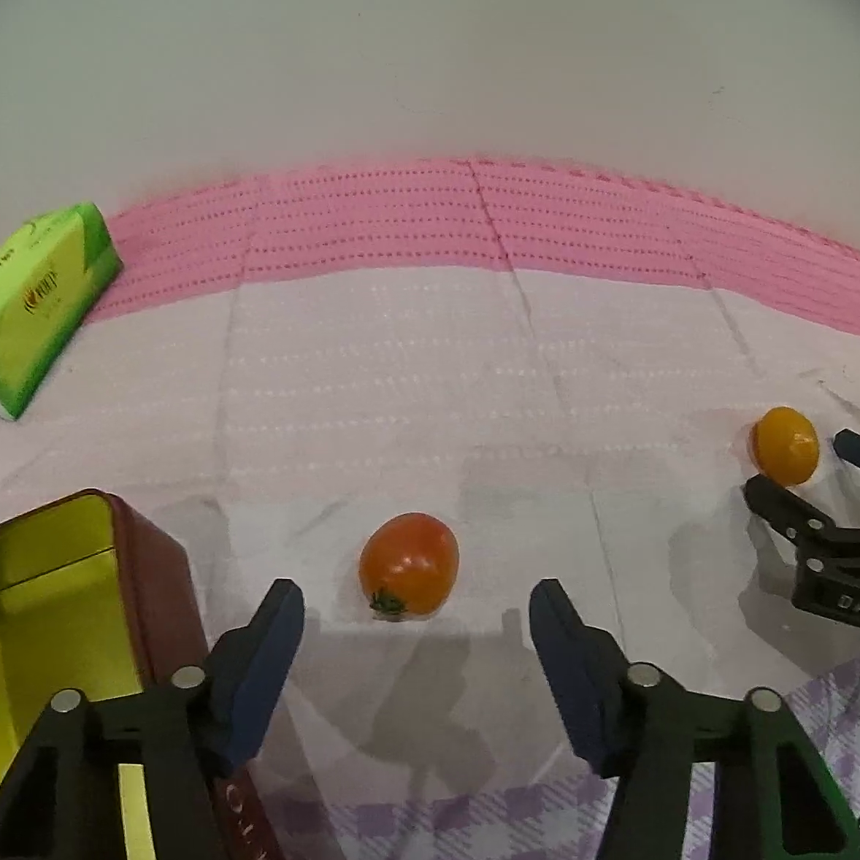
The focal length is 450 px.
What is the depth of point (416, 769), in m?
0.126
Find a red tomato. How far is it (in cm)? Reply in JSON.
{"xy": [411, 556], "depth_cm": 13.4}
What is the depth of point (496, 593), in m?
0.155
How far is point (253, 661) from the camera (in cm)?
7.9
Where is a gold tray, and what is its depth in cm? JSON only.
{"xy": [46, 602], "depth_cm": 14.1}
